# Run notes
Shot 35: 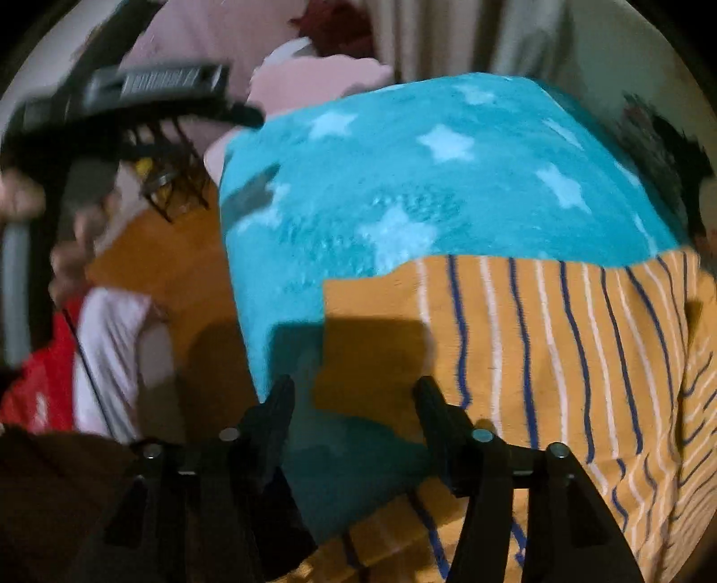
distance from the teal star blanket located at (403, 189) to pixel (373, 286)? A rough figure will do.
66 millimeters

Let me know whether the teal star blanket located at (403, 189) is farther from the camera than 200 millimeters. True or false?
false

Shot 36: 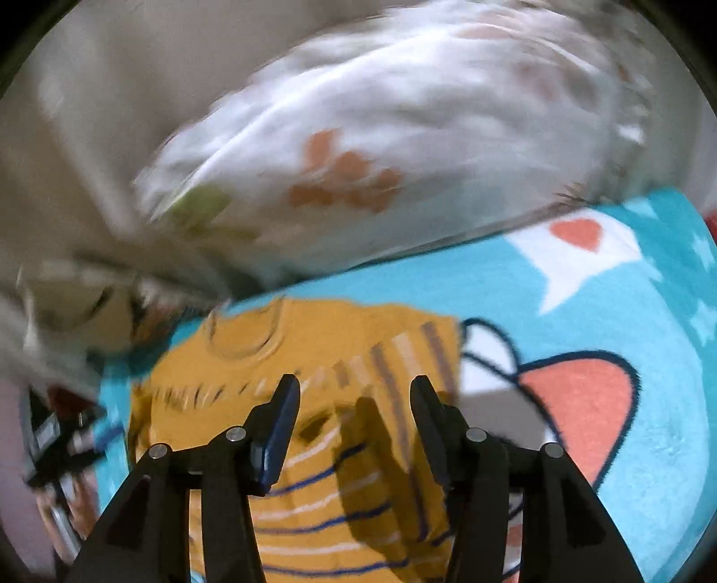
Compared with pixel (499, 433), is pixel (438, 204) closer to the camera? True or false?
false

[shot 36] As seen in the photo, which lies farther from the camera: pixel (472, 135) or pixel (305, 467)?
pixel (305, 467)

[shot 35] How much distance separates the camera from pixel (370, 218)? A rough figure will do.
140 millimeters

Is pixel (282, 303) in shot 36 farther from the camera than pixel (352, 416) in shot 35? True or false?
true

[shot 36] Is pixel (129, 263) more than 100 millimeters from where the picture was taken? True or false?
true

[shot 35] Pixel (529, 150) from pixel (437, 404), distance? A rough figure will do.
196 millimeters

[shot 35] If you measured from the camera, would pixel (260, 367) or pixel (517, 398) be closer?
pixel (517, 398)

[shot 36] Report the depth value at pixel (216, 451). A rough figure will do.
65 millimeters

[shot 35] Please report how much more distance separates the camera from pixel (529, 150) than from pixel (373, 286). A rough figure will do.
30 millimeters

